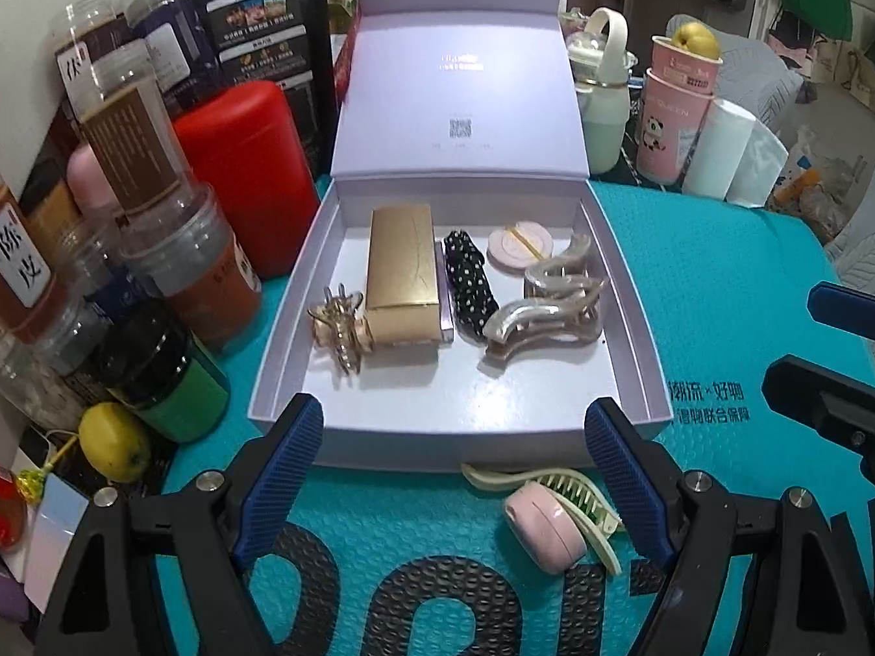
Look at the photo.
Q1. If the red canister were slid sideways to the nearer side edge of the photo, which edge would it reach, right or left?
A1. Left.

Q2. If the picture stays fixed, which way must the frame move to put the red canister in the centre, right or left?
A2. Left.

